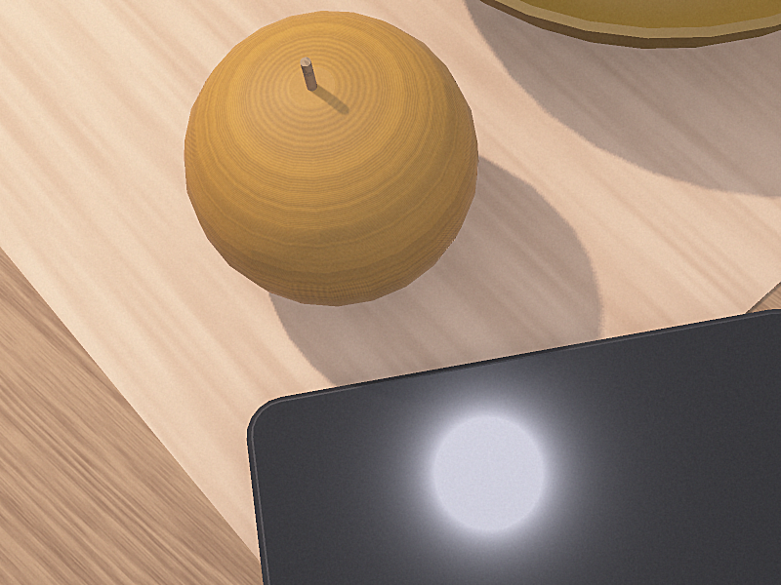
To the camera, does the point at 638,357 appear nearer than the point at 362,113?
No

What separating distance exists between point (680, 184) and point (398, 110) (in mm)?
98

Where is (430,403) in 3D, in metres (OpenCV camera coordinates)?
(0.010, 0.028, 0.326)

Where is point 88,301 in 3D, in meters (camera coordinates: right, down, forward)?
(-0.084, 0.003, 0.356)

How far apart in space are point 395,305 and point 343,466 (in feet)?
0.16

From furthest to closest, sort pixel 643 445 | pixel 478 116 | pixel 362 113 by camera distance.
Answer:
pixel 478 116 → pixel 643 445 → pixel 362 113

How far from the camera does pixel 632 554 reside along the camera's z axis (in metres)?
0.31

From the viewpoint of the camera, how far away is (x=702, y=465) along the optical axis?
1.028 ft

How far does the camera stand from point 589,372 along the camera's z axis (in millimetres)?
325

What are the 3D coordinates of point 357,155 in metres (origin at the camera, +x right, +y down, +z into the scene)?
(-0.007, -0.031, 0.292)

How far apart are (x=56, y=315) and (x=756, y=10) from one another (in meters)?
0.21

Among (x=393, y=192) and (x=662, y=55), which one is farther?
(x=662, y=55)

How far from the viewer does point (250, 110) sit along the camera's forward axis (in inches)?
11.68

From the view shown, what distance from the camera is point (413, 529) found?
0.31m

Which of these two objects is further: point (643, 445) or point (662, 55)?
point (662, 55)

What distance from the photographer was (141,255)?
1.181 feet

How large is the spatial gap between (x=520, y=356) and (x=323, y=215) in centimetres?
7.0

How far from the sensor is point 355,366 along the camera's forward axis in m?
0.34

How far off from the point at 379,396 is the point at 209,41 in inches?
5.11

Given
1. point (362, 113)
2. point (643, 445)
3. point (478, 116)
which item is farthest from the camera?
point (478, 116)

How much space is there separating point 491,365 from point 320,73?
88 millimetres

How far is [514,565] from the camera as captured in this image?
12.12 inches

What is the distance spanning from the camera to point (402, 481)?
31.9 cm
